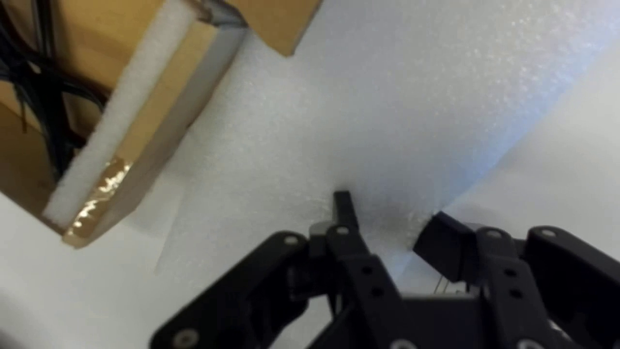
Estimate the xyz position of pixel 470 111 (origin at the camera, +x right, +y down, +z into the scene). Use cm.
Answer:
(6.6, -2.7, 15.0)

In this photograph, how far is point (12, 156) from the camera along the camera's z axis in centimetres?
16.3

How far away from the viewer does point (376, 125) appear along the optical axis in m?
0.160

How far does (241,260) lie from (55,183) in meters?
0.116

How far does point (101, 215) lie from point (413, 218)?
12.6cm

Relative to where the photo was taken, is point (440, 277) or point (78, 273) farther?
point (78, 273)

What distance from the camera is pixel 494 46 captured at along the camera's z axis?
14.1 cm

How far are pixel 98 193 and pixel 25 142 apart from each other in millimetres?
74

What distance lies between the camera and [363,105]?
6.21 inches

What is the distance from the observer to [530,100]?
0.479 ft

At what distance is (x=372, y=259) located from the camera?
0.335 ft

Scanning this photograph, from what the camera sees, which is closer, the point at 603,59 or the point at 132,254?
the point at 603,59

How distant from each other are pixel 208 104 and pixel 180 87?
0.174 ft

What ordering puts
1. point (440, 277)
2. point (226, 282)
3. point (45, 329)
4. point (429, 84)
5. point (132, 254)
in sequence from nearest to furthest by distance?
point (226, 282) < point (440, 277) < point (429, 84) < point (132, 254) < point (45, 329)

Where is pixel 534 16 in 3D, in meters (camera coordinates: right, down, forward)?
(0.084, -0.061, 0.136)

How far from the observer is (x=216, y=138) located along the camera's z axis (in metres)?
0.174

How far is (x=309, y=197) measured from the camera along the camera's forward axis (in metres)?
0.176

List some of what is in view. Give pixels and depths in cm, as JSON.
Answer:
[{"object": "paper", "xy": [310, 131], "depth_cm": 16.5}, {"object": "cardboard box", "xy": [144, 126], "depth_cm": 12.1}]
